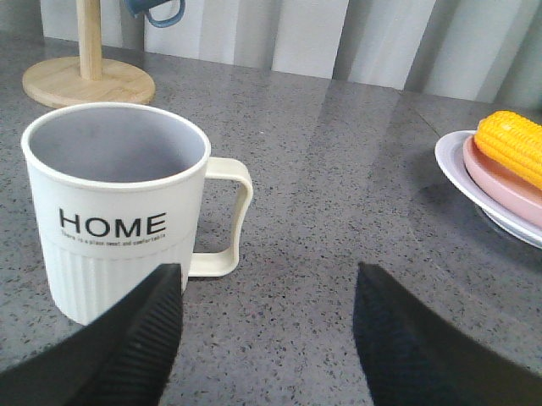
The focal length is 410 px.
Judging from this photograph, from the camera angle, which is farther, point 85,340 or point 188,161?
point 188,161

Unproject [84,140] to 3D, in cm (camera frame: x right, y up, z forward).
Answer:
(-10.4, 2.9, 22.8)

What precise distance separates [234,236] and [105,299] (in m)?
0.075

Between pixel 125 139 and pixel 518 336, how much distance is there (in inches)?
10.91

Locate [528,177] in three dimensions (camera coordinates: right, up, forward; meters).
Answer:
(0.229, 0.015, 0.377)

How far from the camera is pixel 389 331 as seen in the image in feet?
0.302

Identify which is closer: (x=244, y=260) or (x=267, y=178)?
(x=244, y=260)

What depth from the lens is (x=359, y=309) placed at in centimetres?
11.4

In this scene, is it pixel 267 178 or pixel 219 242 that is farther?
pixel 267 178

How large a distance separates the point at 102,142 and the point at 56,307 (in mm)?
94

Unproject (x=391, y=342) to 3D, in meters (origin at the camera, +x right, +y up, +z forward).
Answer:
(0.026, -0.032, 0.091)

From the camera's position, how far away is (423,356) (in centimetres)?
7.3

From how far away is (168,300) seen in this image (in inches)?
3.98

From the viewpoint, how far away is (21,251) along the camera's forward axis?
0.839 ft

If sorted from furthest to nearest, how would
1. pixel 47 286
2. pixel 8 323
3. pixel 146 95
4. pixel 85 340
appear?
1. pixel 146 95
2. pixel 47 286
3. pixel 8 323
4. pixel 85 340

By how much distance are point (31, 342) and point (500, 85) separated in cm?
76.3

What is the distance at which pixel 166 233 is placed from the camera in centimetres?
19.6

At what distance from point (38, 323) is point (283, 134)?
30.5cm

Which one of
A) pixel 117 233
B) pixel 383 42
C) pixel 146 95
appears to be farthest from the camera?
pixel 383 42

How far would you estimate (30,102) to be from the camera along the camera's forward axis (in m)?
0.410

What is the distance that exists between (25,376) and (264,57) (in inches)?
24.30

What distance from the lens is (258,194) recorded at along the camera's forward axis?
0.354 m

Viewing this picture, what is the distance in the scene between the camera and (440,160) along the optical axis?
15.13 inches
